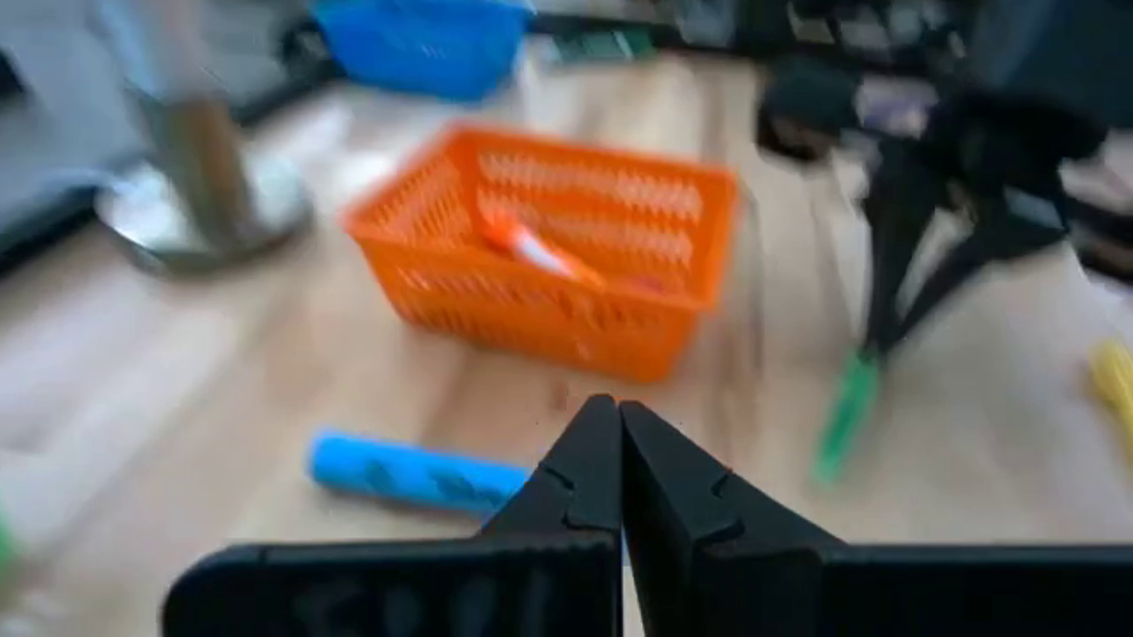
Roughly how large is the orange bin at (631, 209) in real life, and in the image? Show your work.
Actual size ≈ 14.7 cm
Edge pixels: (353, 210), (719, 283)
Size in pixels = √((719 - 353)² + (283 - 210)²) = 373 px
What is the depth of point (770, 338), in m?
0.266
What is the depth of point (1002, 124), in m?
0.215
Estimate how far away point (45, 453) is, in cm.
20.1
